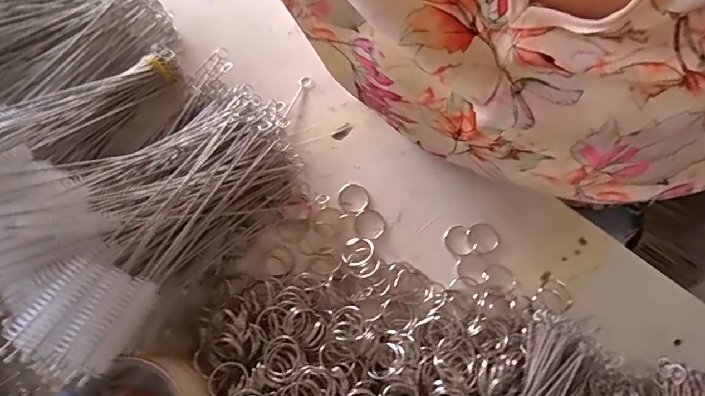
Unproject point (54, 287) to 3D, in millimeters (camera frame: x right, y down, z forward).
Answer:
(-153, 46, 228)

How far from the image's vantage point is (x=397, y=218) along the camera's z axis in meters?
0.352

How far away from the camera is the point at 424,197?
359 mm

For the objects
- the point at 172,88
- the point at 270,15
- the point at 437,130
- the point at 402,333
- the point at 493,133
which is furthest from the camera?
the point at 270,15

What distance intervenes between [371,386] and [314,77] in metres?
0.255

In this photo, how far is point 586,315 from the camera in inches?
12.83

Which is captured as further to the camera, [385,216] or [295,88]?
[295,88]

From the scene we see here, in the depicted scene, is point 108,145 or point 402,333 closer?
point 402,333

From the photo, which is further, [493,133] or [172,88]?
[172,88]

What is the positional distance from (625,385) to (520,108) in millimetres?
204

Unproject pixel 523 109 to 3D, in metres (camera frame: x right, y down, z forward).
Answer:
(0.082, -0.042, 0.213)

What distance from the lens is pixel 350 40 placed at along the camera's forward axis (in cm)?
25.1

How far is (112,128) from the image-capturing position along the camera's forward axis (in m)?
0.348

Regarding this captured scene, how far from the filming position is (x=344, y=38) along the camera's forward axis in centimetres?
25.2

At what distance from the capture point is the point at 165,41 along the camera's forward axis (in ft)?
1.312

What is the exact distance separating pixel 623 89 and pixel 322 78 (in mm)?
250

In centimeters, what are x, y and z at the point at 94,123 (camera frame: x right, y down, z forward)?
(-19.6, -5.6, 33.8)

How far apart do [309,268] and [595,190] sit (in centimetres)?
19.9

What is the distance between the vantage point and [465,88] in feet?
0.703

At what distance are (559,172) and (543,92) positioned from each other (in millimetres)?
56

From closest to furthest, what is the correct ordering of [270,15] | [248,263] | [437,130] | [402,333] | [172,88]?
1. [437,130]
2. [402,333]
3. [248,263]
4. [172,88]
5. [270,15]

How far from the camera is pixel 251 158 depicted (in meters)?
0.333

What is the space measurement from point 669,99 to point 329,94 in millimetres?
255
